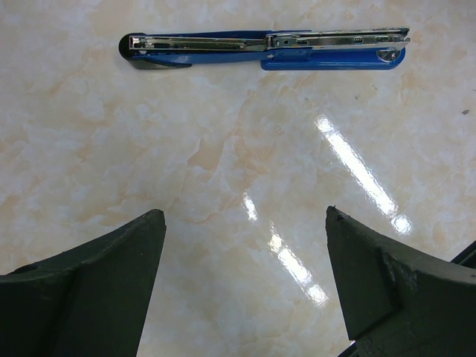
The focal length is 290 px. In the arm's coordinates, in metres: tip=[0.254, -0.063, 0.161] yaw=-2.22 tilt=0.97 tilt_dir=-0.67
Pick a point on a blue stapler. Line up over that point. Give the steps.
Blue stapler: pixel (377, 48)
Spot straight below the gripper: (242, 212)
Gap right in the picture: about 0.139 m
Gap up in the picture: about 0.163 m
Picture right, in the arm's axes = (cos(yaw), sin(yaw)) = (cos(-2.22), sin(-2.22)) = (-0.605, -0.797)
Picture up, in the arm's axes = (-sin(yaw), cos(yaw)) = (0.797, -0.605)
Move = gap right * picture right + gap up * picture up = 0.139 * (-0.605, -0.797) + 0.163 * (0.797, -0.605) = (0.046, -0.209) m
Target = tip + move = (0.254, -0.063) + (0.046, -0.209) = (0.300, -0.272) m
Length of the move = sqrt(0.046^2 + (-0.209)^2) = 0.214 m
Lined up before the move (within 0.02 m)? 0.214 >= 0.02, so no
